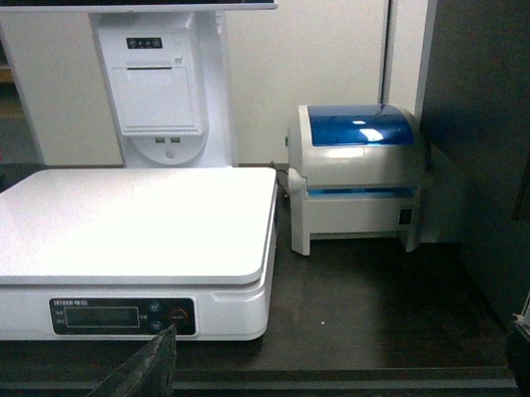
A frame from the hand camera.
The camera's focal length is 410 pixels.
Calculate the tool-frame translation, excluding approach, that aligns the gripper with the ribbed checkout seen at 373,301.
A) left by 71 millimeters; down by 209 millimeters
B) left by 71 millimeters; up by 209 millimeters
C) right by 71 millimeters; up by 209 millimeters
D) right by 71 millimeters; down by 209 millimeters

D) right by 71 millimeters; down by 209 millimeters

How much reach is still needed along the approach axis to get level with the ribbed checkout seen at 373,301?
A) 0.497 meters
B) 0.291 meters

B) 0.291 meters

